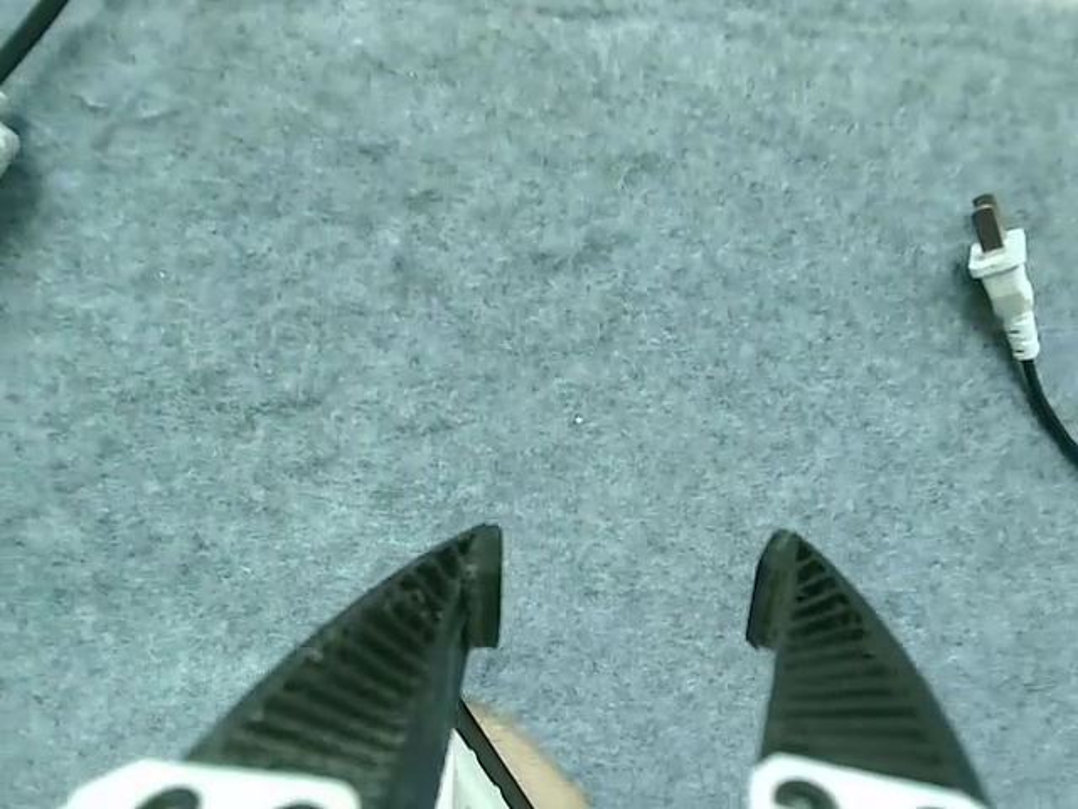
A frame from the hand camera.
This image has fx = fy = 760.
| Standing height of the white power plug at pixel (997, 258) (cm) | 1.8 |
